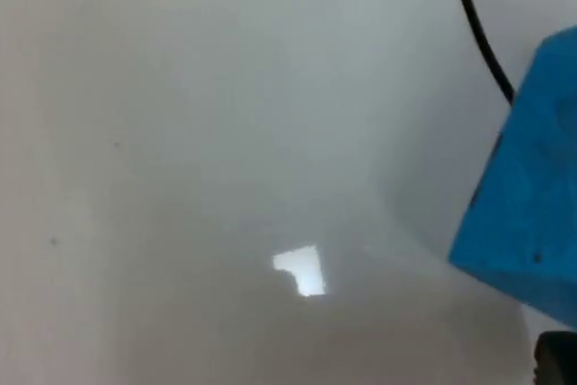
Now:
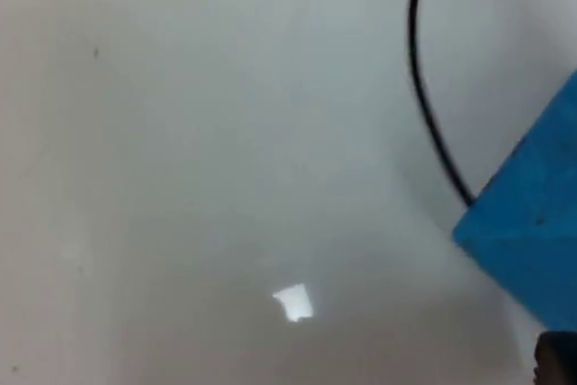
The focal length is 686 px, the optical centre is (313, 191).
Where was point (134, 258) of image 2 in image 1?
[168, 140]
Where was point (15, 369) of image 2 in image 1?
[53, 247]
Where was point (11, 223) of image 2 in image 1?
[45, 102]
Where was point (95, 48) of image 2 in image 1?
out of view
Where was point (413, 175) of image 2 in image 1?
[447, 63]
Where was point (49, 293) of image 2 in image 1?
[85, 172]
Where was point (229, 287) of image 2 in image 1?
[263, 172]
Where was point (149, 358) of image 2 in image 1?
[186, 239]
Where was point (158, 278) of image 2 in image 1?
[193, 161]
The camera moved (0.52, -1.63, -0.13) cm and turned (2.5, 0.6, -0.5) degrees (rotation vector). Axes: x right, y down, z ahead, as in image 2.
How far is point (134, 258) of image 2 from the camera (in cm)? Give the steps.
Same point in image 1: (168, 140)
Lens distortion: small
Corrected for the turn = (168, 140) rotated by (-2.5, -0.6, 0.5) degrees = (161, 169)
Shift in y = 169 - 258 = -89 px
Pixels from centre = 169 - 191 = -22 px
Depth = (focal length * move down - pixels from centre * move ahead) / shift = (686 * (-1.63) - (-22) * (-0.13)) / (-89) = (-1118.18 - 2.86) / (-89) = -1121.04 / (-89) = 12.6 cm
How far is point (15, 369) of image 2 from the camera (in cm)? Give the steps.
Same point in image 1: (53, 247)
Lens distortion: small
Corrected for the turn = (53, 247) rotated by (-2.5, -0.6, 0.5) degrees = (43, 275)
Shift in y = 275 - 369 = -94 px
Pixels from centre = 275 - 191 = 84 px
Depth = (focal length * move down - pixels from centre * move ahead) / shift = (686 * (-1.63) - 84 * (-0.13)) / (-94) = (-1118.18 - (-10.92)) / (-94) = -1107.26 / (-94) = 11.8 cm
